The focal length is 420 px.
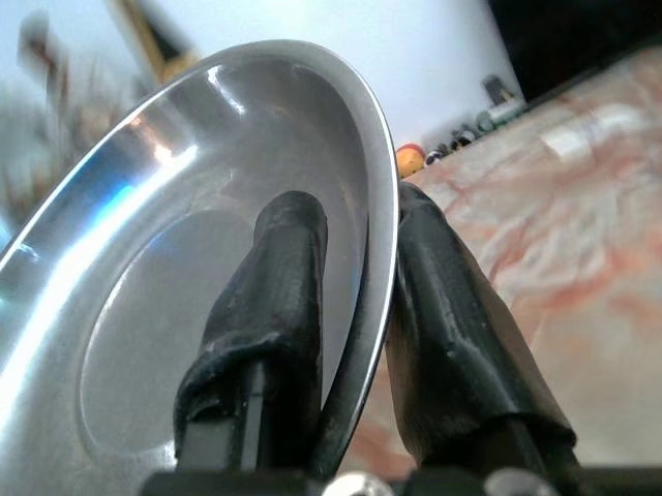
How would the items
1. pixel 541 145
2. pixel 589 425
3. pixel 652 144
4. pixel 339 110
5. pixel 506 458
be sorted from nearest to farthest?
pixel 506 458, pixel 339 110, pixel 589 425, pixel 652 144, pixel 541 145

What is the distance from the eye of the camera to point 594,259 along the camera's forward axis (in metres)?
0.335

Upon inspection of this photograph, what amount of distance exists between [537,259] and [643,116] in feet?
0.896

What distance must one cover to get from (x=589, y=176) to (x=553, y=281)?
17.8 cm

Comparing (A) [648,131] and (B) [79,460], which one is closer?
(B) [79,460]

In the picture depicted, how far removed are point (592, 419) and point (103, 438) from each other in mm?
243

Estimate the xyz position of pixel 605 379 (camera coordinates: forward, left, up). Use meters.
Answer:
(0.246, -0.165, -0.081)

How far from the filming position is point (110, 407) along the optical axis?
152 millimetres

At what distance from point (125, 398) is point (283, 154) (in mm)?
105

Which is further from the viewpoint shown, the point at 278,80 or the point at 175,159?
the point at 175,159

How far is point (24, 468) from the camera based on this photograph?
5.78 inches

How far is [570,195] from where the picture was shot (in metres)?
0.434

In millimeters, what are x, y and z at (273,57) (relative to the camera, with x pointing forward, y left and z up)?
(140, 18, 63)

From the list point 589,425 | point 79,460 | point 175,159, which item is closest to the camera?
point 79,460

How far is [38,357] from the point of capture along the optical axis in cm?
17.9

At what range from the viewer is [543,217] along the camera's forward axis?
0.427 meters

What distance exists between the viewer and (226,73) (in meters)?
0.165

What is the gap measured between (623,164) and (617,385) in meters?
0.285

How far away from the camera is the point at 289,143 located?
150 mm

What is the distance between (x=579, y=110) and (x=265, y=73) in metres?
0.625

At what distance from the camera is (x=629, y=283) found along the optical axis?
29.6 cm

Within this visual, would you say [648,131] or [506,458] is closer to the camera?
[506,458]

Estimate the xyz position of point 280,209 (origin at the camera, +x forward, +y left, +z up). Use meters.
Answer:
(0.083, 0.009, 0.007)
